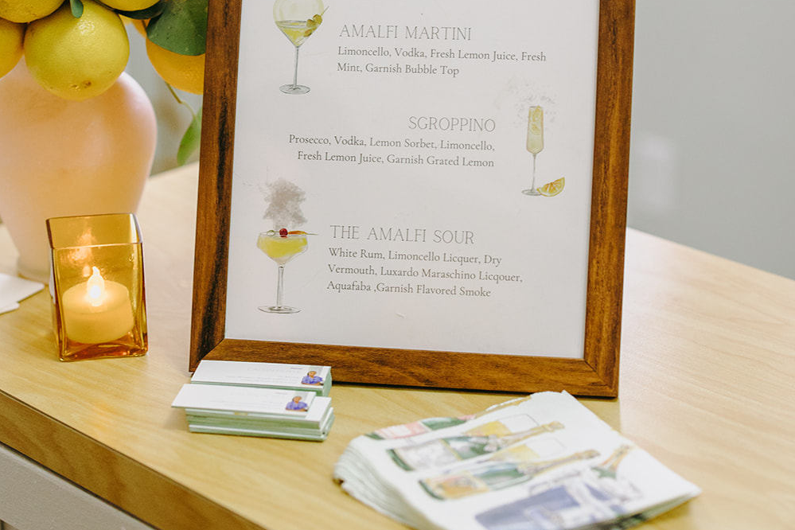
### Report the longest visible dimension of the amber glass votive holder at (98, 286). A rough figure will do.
8 cm

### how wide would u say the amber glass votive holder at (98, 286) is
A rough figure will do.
6 cm

